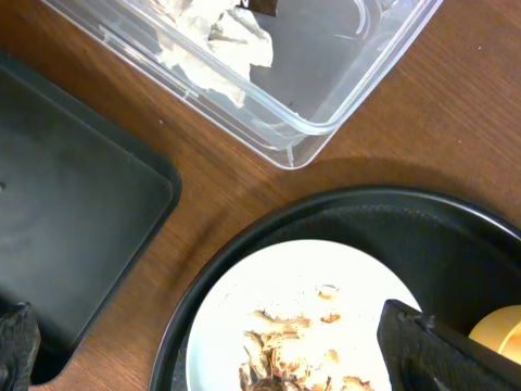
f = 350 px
**Question:** please estimate depth for the shallow black rectangular tray at pixel 21,199
A: 293 mm
B: 134 mm
**Answer:** A: 293 mm

**Question:** Please report the left/right offset of the shallow black rectangular tray at pixel 21,199 from the gripper.
A: right: 159 mm
B: left: 159 mm
**Answer:** B: left: 159 mm

